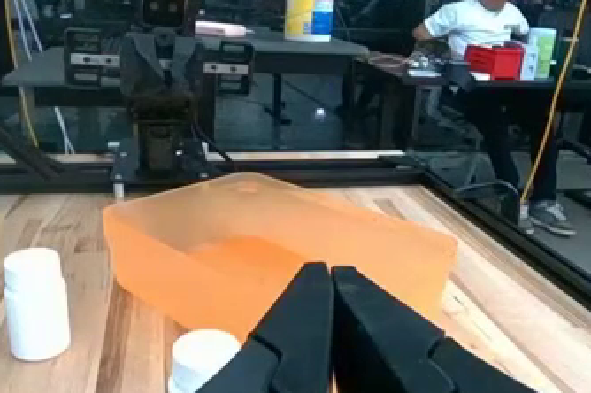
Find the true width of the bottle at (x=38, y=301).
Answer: About 4.2 cm, judging by the image.
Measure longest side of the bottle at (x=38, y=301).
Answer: Somewhere around 8.0 cm.
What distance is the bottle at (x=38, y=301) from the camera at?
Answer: It's about 39.3 cm away.
